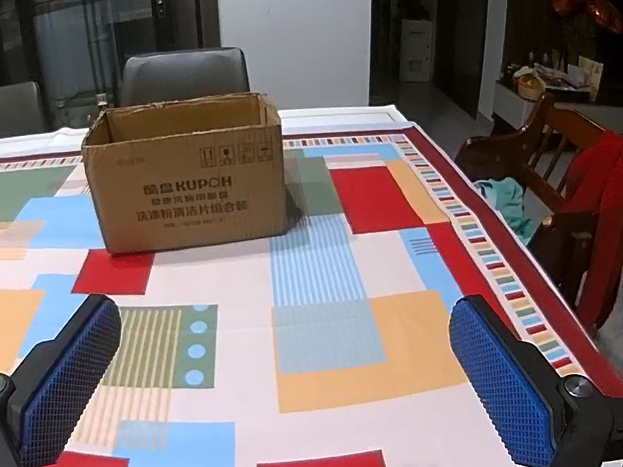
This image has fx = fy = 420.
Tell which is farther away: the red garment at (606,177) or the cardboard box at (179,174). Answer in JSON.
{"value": "red garment"}
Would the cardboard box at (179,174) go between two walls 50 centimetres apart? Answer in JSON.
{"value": true}
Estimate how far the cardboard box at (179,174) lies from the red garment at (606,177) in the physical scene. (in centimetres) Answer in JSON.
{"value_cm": 72.6}
